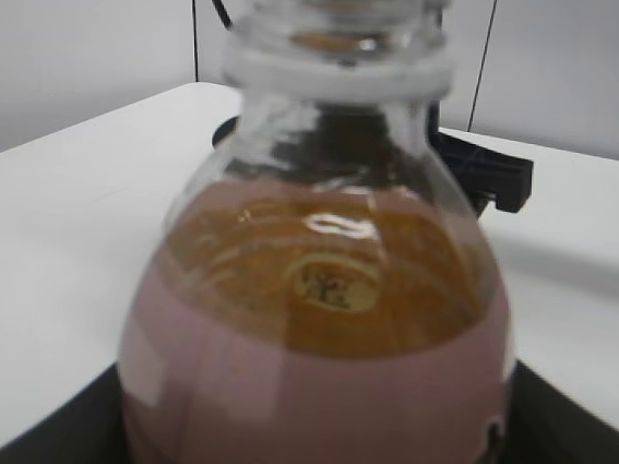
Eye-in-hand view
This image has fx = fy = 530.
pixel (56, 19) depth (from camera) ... 528 millimeters
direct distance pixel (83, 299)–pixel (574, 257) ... 310 millimeters
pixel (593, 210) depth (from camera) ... 426 millimeters
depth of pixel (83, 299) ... 307 millimeters
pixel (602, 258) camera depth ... 364 millimeters
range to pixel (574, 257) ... 362 millimeters
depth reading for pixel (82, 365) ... 266 millimeters
